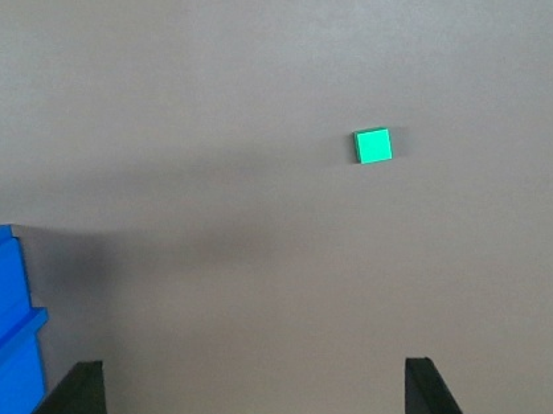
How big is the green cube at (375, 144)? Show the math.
Actual size ≈ 3.9 cm
Edges: (356, 148), (390, 142)
Apparent size = sqrt((390 - 356)^2 + (148 - 142)^2) = 35 px
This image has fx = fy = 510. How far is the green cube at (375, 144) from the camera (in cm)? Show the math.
Distance = focal length * actual size / apparent size = 510 * 3.9 / 35 = 56.8 cm
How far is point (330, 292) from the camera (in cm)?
65.9
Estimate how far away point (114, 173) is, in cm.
63.2
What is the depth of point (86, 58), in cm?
60.3
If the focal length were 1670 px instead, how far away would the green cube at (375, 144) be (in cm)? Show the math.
Distance = focal length * actual size / apparent size = 1670 * 3.9 / 35 = 186.1 cm
